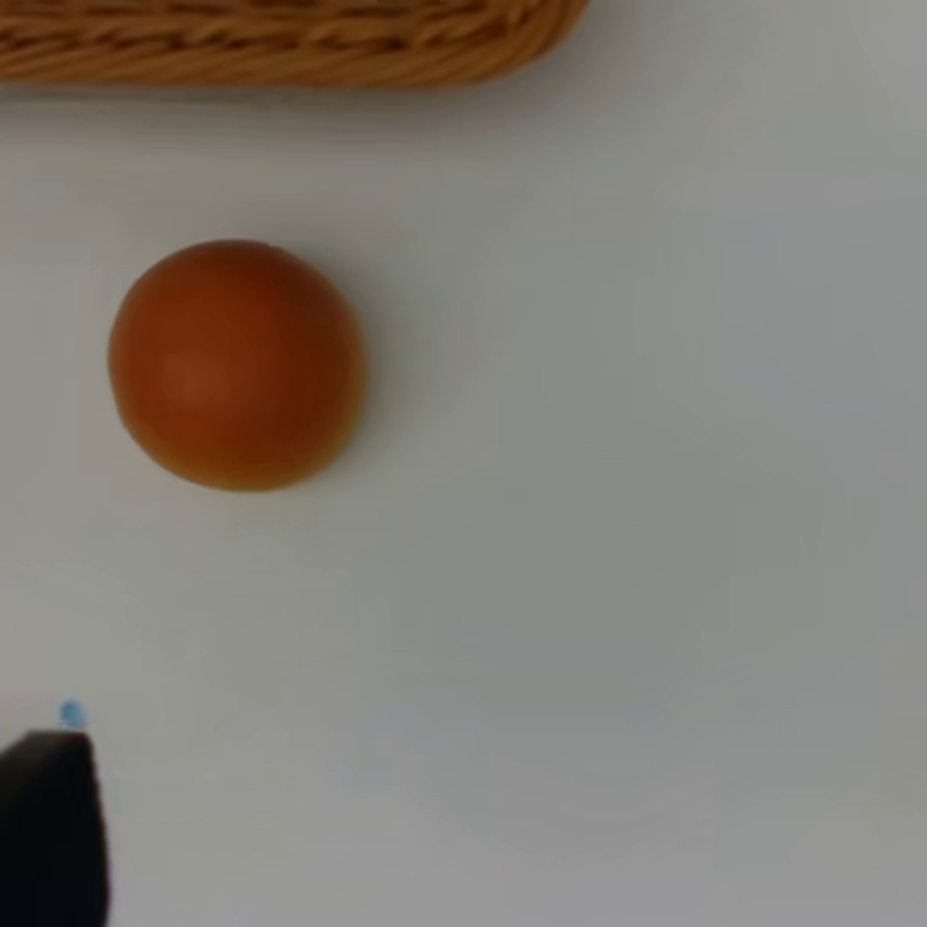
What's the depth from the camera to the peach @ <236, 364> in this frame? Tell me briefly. The depth of the peach @ <236, 364> is 29.3 cm.
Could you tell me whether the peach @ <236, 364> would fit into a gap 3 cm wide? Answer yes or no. No
